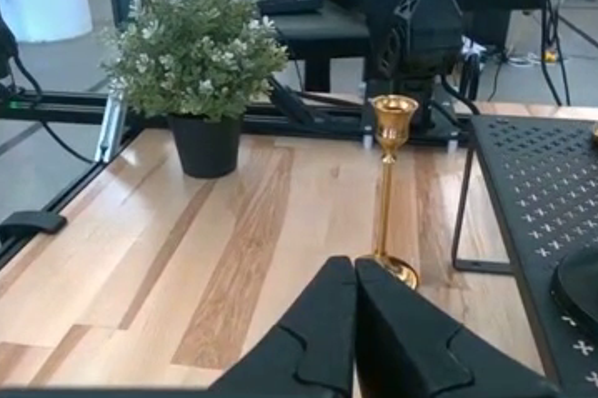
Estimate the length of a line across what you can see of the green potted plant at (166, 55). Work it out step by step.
Actual size ≈ 14.8 cm
Opposite edges: (117, 32), (254, 98)
Size in the image = sqrt((254 - 117)^2 + (98 - 32)^2) = 152 px
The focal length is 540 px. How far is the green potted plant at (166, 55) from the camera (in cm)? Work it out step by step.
Depth = focal length * actual size / size in the image = 540 * 14.8 / 152 = 52.6 cm
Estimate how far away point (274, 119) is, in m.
0.74
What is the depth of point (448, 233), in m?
0.53
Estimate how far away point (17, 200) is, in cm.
215.7
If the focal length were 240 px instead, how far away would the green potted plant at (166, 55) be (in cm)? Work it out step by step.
Depth = focal length * actual size / size in the image = 240 * 14.8 / 152 = 23.4 cm
